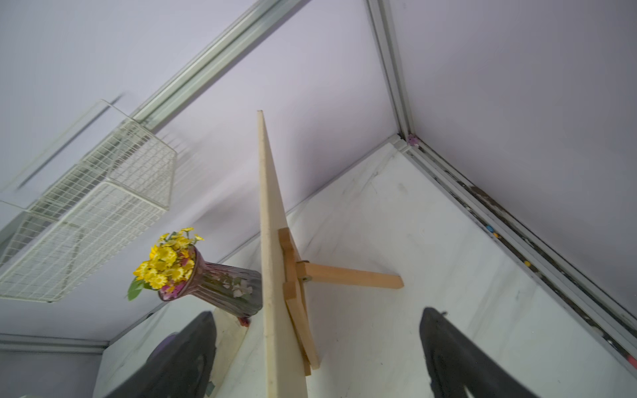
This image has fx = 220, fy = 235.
Find the distance between the point at column 247, row 242 and the camera. In cm, please. Roughly is fine. Format: JSON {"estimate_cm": 68}
Give me the range from the camera to the point at column 407, row 103. In cm, please. Roughly is fine. Format: JSON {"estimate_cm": 54}
whats closer to the camera the point at column 240, row 162 or the point at column 225, row 55
Format: JSON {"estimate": "point at column 225, row 55"}
